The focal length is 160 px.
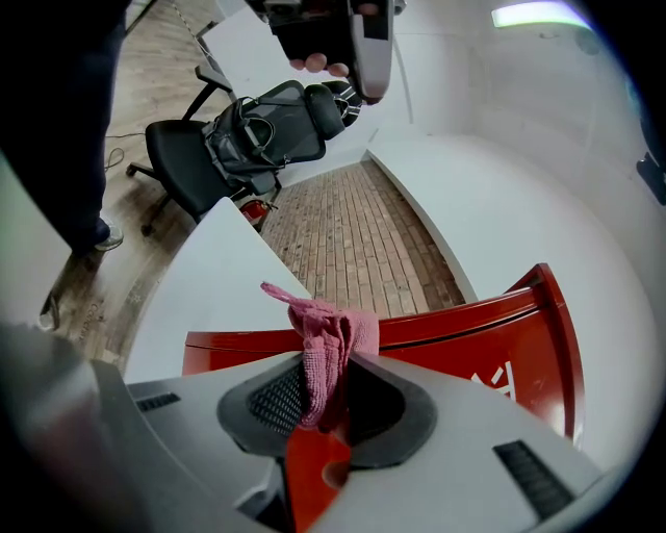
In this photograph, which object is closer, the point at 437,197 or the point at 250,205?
the point at 437,197

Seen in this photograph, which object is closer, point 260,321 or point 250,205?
point 260,321

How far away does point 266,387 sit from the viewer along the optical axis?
5.5 centimetres

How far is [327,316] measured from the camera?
0.355 ft

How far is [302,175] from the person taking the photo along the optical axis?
2.051 meters

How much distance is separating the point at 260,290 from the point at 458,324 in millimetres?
473

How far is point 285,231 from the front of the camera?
1.332 m

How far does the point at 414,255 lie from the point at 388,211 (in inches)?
17.63

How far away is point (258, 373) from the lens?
0.209 feet

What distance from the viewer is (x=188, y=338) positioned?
0.646ft

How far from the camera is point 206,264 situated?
0.297m

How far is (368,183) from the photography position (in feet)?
4.604

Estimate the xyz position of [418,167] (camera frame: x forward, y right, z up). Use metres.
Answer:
(1.068, 0.760, 0.898)

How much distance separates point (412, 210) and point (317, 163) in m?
1.637

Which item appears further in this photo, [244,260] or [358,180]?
[358,180]

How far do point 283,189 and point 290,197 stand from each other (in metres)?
0.446

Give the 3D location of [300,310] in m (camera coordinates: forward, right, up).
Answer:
(0.112, -0.020, -0.027)
